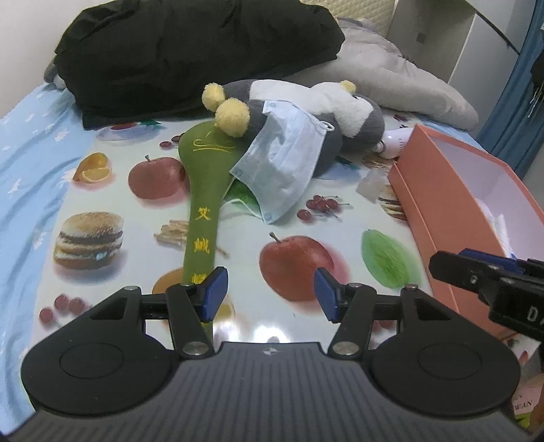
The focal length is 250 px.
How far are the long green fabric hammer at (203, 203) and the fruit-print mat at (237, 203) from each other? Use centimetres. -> 6 cm
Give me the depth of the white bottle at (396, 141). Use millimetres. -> 449 mm
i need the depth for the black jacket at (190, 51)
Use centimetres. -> 39 cm
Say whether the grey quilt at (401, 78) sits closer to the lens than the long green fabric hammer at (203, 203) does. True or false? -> false
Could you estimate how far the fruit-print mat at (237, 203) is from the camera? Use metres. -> 0.32 m
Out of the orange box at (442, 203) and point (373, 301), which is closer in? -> point (373, 301)
